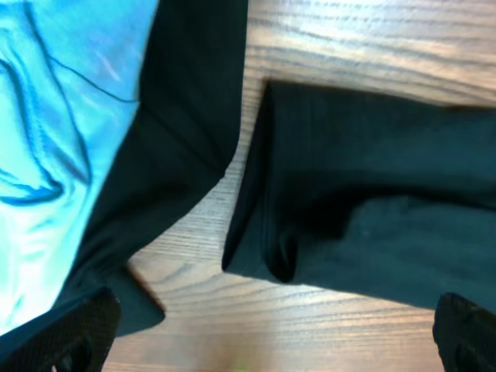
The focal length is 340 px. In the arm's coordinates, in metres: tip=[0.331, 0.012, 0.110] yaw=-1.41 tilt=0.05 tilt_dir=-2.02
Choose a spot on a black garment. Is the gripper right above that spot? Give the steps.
Black garment: pixel (414, 200)
Going straight down, the gripper lands at: (268, 151)
Gap right in the image ≈ 0.095 m
Gap up in the image ≈ -0.035 m
Image right, in the arm's axes = (cos(yaw), sin(yaw)) = (cos(-1.41), sin(-1.41)) = (0.160, -0.987)
Image up, in the arm's axes = (-sin(yaw), cos(yaw)) = (0.987, 0.160)
Move = gap right * image right + gap up * image up = 0.095 * (0.160, -0.987) + (-0.035) * (0.987, 0.160) = (-0.019, -0.099) m
Goal = tip + move = (0.331, 0.012) + (-0.019, -0.099) = (0.312, -0.087) m
Distance to move = sqrt((-0.019)^2 + (-0.099)^2) = 0.101 m
Lined up (within 0.02 m)? 0.101 >= 0.02, so no
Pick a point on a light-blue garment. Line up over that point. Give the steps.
Light-blue garment: pixel (44, 55)
Going straight down, the gripper lands at: (268, 151)
Gap right in the image ≈ -0.102 m
Gap up in the image ≈ 0.056 m
Image right, in the arm's axes = (cos(yaw), sin(yaw)) = (cos(-1.41), sin(-1.41)) = (0.160, -0.987)
Image up, in the arm's axes = (-sin(yaw), cos(yaw)) = (0.987, 0.160)
Move = gap right * image right + gap up * image up = -0.102 * (0.160, -0.987) + 0.056 * (0.987, 0.160) = (0.039, 0.110) m
Goal = tip + move = (0.331, 0.012) + (0.039, 0.110) = (0.370, 0.122) m
Distance to move = sqrt(0.039^2 + 0.110^2) = 0.117 m
Lined up to begin with (within 0.02 m)? 0.117 >= 0.02, so no
